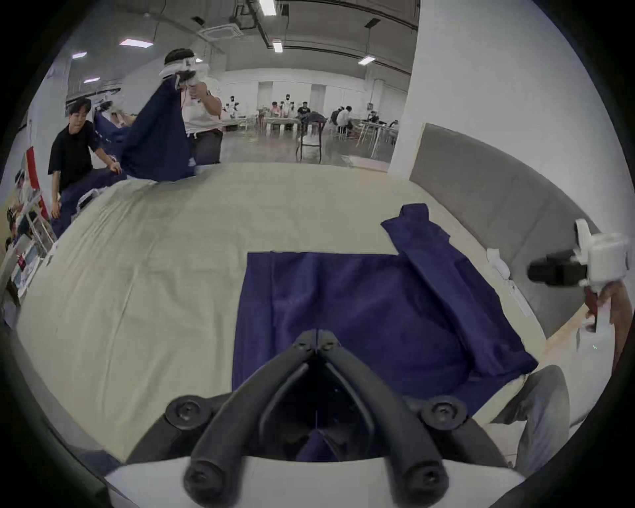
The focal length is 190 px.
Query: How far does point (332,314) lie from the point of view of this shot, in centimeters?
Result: 29.5 cm
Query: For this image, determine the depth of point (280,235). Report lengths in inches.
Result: 17.4 in
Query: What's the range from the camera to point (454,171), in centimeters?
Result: 67.6 cm
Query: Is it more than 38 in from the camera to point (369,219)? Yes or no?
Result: no
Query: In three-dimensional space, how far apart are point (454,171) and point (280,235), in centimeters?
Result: 84.2 cm
